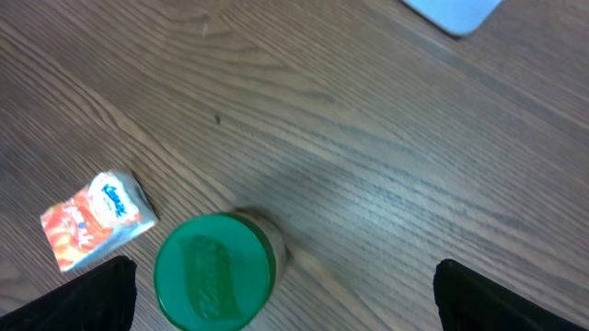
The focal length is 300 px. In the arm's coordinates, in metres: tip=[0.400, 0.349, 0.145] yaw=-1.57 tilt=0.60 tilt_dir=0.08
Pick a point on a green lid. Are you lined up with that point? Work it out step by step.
Green lid: pixel (213, 272)
Spot straight below the gripper: (302, 237)
Gap right in the picture ≈ -0.045 m
Gap up in the picture ≈ -0.012 m
Picture right, in the arm's axes = (cos(yaw), sin(yaw)) = (cos(-1.57), sin(-1.57)) = (0.001, -1.000)
Picture up, in the arm's axes = (-sin(yaw), cos(yaw)) = (1.000, 0.001)
Move = gap right × picture right + gap up × picture up = -0.045 × (0.001, -1.000) + (-0.012) × (1.000, 0.001) = (-0.012, 0.045) m
New position = tip + move = (0.400, 0.349) + (-0.012, 0.045) = (0.388, 0.394) m
Length of the move = √((-0.012)² + 0.045²) = 0.047 m
Lined up (within 0.02 m)? 0.047 ≥ 0.02, so no
